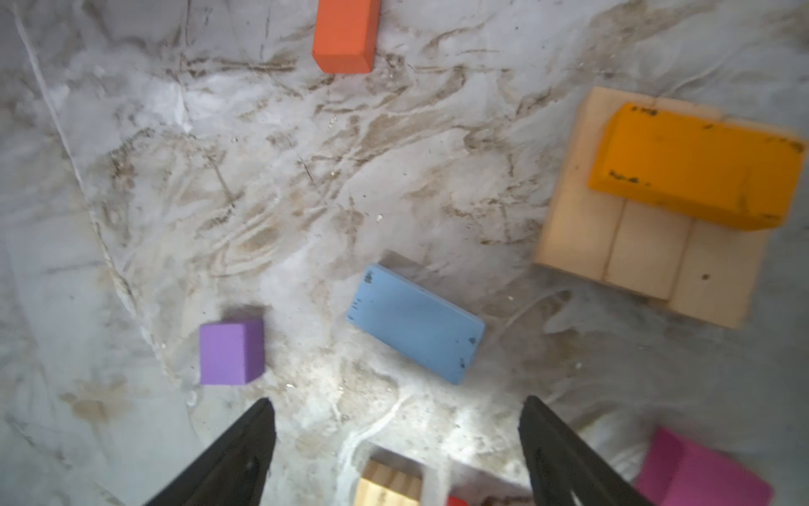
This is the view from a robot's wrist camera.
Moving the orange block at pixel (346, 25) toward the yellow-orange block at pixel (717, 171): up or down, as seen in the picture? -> Down
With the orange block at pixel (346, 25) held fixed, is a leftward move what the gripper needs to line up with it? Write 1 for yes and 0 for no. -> 1
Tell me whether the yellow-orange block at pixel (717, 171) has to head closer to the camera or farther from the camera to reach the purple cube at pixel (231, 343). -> Farther
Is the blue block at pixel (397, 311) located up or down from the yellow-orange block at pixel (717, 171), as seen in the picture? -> Down
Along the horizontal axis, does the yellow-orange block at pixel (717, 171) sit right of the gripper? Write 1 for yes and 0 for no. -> 1
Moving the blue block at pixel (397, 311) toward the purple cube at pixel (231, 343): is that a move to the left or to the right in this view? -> Left
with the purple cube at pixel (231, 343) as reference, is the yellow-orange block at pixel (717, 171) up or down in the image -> Up
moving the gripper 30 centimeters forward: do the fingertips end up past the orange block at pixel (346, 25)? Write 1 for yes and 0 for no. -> 1
